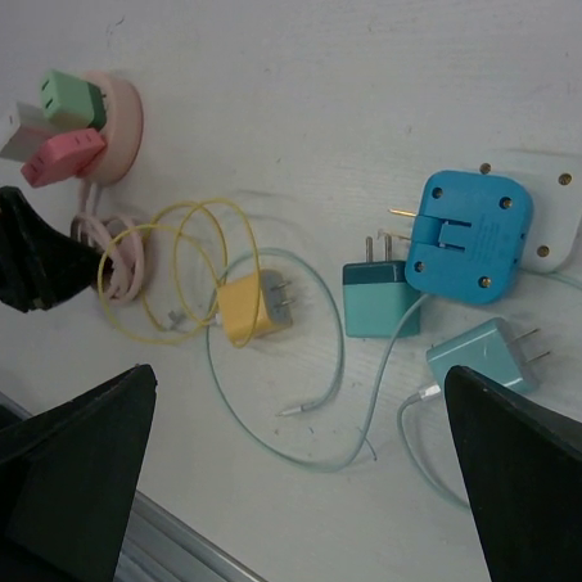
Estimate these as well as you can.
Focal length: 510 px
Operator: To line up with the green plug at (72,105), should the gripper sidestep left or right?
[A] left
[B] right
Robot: A
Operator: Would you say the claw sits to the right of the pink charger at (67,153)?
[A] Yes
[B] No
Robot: A
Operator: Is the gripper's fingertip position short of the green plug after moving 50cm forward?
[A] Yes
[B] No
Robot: B
